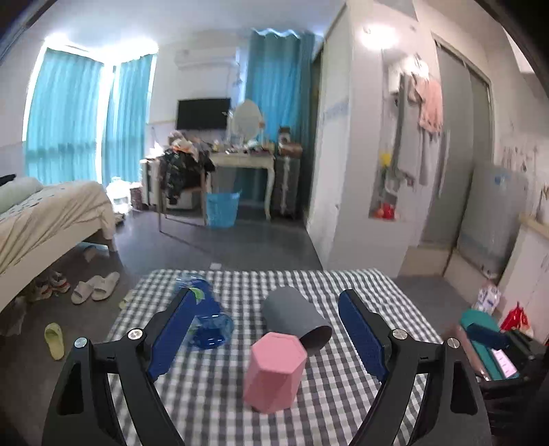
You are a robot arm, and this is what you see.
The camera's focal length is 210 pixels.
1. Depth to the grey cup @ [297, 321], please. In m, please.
0.257 metres
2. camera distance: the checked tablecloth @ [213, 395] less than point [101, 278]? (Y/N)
Y
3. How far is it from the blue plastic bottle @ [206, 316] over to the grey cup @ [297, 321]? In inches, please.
4.7 inches
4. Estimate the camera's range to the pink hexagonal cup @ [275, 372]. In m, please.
0.158 metres
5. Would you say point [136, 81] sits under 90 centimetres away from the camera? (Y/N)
N
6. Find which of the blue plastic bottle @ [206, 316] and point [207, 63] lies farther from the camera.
Point [207, 63]
